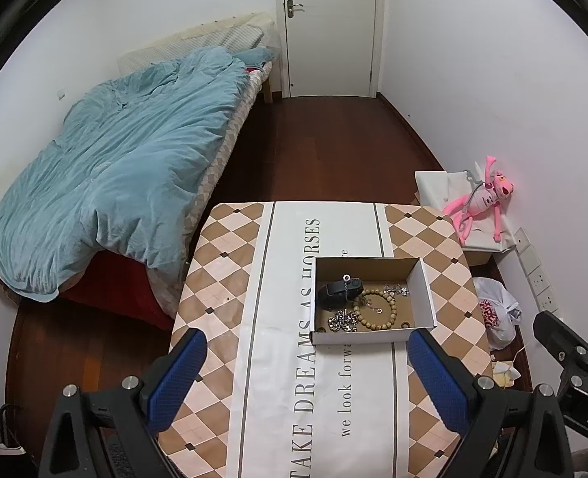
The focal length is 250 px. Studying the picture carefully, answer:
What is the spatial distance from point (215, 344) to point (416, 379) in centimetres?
33.4

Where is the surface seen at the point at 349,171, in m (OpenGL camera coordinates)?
(0.310, 0.386, -1.369)

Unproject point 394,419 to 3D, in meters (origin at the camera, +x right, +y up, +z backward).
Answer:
(0.148, -0.266, -0.276)

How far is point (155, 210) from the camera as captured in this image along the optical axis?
43.9cm

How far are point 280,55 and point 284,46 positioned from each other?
0.337 ft

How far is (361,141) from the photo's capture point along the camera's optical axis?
159.1 cm

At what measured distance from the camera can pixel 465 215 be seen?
829 mm

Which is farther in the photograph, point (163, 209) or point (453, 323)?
point (163, 209)

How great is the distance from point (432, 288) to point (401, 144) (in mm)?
1483

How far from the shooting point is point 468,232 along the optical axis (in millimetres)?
793

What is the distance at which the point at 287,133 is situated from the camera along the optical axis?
66.83 inches

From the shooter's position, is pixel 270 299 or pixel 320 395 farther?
pixel 270 299

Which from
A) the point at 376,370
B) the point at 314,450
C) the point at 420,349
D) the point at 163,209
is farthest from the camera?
the point at 163,209

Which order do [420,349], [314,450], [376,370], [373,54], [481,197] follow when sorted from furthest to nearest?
[373,54], [481,197], [376,370], [314,450], [420,349]

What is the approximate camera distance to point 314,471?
0.24 m

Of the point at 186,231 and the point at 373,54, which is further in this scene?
the point at 373,54

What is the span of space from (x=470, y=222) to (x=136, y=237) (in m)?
1.09

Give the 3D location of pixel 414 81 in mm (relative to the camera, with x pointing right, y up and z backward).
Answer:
(831, 1142, -1367)

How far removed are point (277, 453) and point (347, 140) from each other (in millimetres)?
1710

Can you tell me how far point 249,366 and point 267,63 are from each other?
6.546 ft

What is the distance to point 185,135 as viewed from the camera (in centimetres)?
59.8

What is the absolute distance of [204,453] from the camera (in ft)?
0.83

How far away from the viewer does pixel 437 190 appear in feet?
3.07
